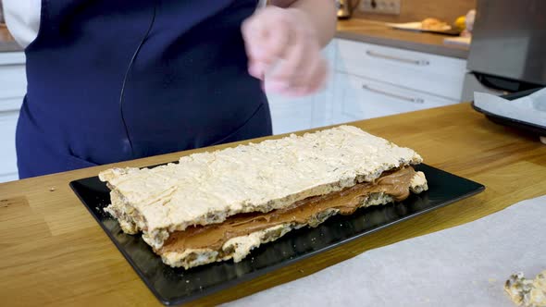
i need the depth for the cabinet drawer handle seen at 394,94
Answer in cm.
187.0 centimetres

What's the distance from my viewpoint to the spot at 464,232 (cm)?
87.5 centimetres

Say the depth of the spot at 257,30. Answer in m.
0.888 metres

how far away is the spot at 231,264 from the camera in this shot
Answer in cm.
80.5 centimetres

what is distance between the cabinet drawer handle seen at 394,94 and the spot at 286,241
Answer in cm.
111.0 centimetres

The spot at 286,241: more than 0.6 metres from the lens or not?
yep

